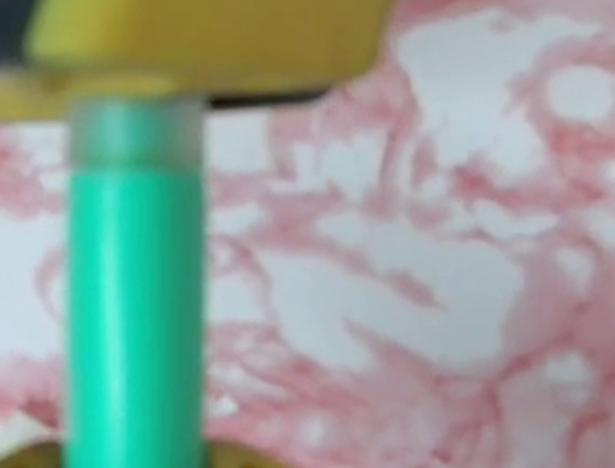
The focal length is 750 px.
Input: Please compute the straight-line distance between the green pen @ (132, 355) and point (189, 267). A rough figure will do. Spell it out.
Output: one centimetre
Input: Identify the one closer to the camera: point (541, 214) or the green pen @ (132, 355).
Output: the green pen @ (132, 355)
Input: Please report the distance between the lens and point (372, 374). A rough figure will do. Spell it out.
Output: twenty-three centimetres
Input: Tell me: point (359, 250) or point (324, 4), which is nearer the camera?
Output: point (324, 4)
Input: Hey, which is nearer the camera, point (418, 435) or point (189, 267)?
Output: point (189, 267)
